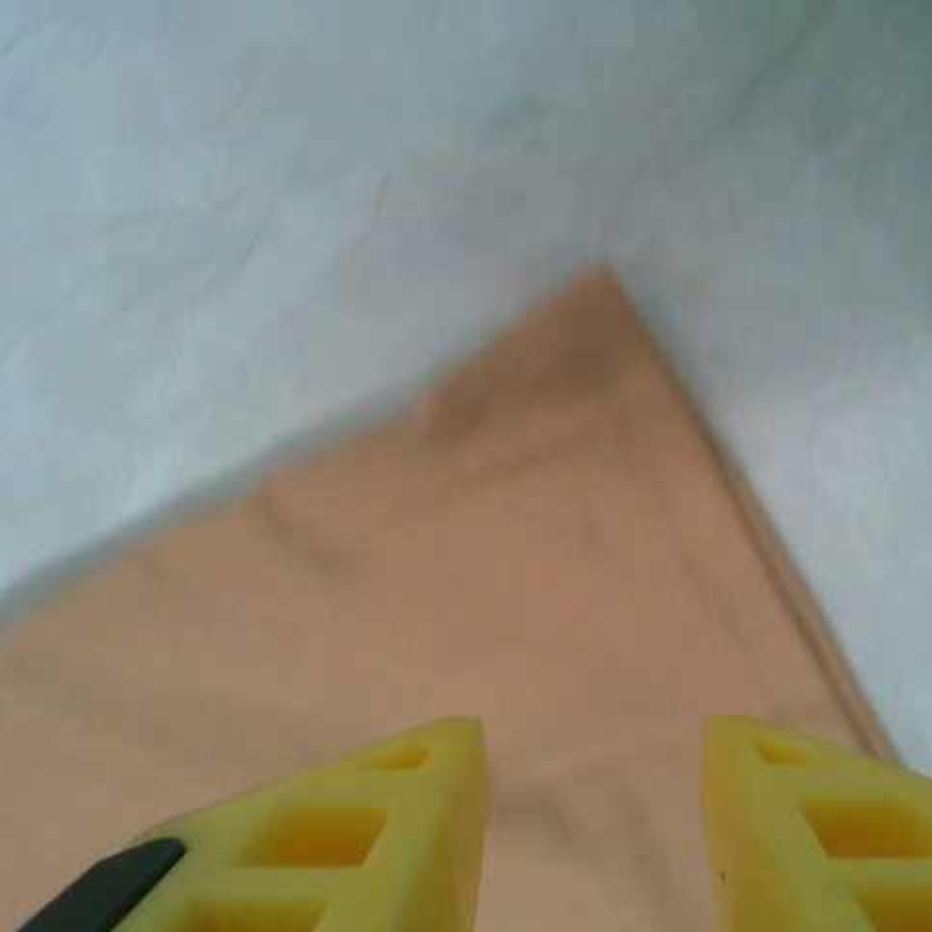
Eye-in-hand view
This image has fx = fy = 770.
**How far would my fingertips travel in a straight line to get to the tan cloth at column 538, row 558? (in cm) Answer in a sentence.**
The gap from the gripper tips to the tan cloth at column 538, row 558 is around 5.8 centimeters.

